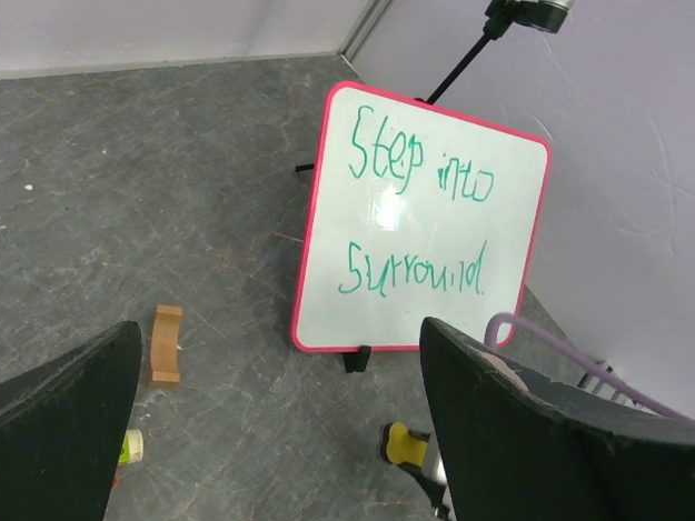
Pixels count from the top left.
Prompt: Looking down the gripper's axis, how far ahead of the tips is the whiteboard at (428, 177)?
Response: About 34.0 cm.

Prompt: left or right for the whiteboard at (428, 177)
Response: Right.

